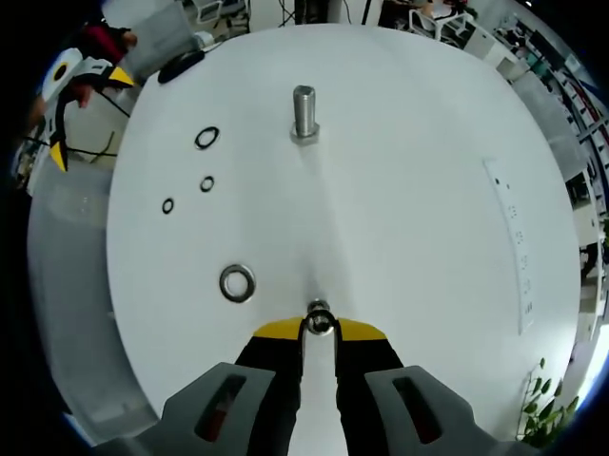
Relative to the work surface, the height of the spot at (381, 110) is 0 inches.
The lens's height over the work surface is 7 inches.
